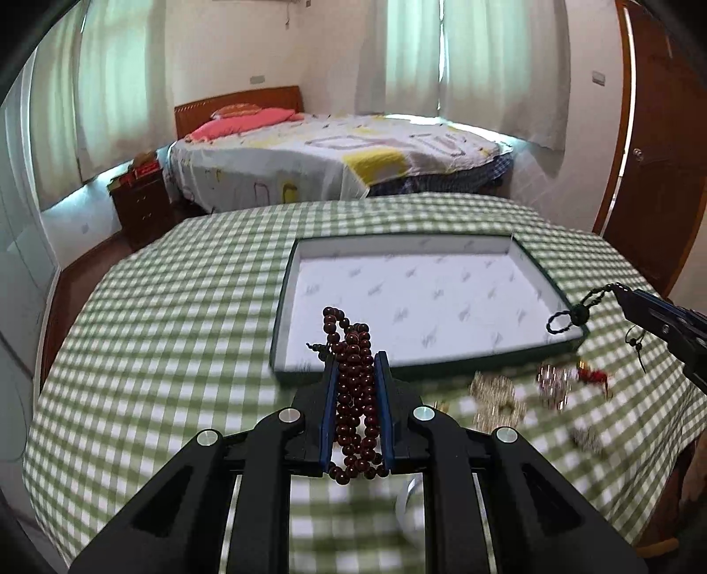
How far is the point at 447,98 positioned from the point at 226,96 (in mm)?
1889

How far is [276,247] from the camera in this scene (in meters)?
0.402

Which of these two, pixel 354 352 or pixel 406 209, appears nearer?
pixel 354 352

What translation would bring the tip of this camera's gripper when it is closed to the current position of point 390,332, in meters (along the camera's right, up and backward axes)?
(0.034, -0.002, -0.141)

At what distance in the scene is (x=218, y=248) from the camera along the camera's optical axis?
411mm

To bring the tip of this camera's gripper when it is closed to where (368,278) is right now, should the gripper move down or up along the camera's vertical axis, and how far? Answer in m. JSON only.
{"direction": "up", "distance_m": 0.056}

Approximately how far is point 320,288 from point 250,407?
165 millimetres

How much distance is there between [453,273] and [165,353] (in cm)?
37.2

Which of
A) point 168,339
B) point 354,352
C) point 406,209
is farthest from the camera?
point 406,209

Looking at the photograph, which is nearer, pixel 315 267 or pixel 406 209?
pixel 315 267

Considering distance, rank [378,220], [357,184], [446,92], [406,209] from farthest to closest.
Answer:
1. [446,92]
2. [357,184]
3. [406,209]
4. [378,220]

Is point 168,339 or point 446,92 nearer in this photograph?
point 168,339

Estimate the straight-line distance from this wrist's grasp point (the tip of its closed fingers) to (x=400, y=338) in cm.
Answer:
14.1

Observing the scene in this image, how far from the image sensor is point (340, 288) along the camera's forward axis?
0.325m

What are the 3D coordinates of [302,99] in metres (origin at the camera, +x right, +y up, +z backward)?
(-0.592, 2.112, -2.310)

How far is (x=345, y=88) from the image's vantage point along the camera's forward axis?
1.946 meters

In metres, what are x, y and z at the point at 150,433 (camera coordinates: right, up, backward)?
(-0.193, -0.129, -0.172)

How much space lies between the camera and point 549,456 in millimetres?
157

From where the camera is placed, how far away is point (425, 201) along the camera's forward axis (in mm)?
574

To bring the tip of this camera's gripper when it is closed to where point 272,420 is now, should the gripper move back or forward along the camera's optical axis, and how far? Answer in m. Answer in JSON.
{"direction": "back", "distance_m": 0.060}

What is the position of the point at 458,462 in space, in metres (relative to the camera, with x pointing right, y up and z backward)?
(0.025, -0.041, -0.054)

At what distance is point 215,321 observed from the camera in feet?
0.937

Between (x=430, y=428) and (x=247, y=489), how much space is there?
1.97 inches

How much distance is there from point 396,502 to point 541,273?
12.70 inches

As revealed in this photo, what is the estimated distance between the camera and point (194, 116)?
1.624 m

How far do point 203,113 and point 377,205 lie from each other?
7.417ft

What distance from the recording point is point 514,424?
0.185 metres
